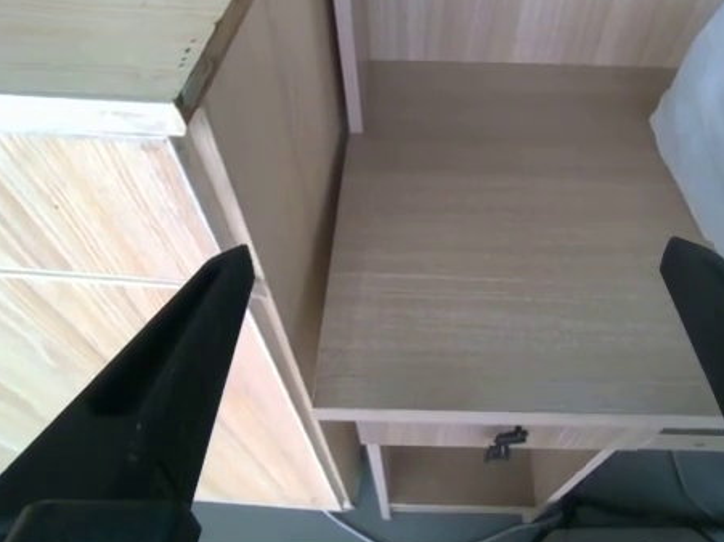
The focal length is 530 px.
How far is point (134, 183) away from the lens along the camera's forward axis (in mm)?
293

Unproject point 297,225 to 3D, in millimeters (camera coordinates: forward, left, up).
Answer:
(464, 55, 39)

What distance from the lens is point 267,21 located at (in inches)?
13.83

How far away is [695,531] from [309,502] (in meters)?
0.741

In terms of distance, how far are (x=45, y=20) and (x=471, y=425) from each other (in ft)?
1.363

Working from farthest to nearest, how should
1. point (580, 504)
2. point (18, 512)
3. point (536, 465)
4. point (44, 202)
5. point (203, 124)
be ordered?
point (580, 504), point (536, 465), point (44, 202), point (203, 124), point (18, 512)

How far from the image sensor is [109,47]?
0.898 feet

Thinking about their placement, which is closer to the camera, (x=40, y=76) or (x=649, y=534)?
(x=40, y=76)

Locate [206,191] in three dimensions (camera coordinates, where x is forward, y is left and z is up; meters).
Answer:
(0.303, 0.086, 0.043)

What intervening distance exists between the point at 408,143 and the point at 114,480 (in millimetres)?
561

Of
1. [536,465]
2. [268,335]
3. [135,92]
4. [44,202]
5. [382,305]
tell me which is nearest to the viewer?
[135,92]

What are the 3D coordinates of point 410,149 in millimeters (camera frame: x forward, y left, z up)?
(594, -53, 134)

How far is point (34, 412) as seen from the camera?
2.103 feet

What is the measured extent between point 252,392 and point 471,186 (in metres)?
0.302

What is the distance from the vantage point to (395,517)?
3.326 feet

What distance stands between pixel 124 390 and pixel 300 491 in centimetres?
83.2

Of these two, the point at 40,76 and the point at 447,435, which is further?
the point at 447,435

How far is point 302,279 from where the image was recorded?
0.485 meters

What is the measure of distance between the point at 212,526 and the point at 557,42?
3.254 ft

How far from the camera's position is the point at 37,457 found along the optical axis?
0.076 meters

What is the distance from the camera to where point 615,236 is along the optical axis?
1.685ft

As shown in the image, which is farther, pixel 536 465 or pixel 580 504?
pixel 580 504

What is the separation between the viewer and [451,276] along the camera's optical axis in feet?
1.619
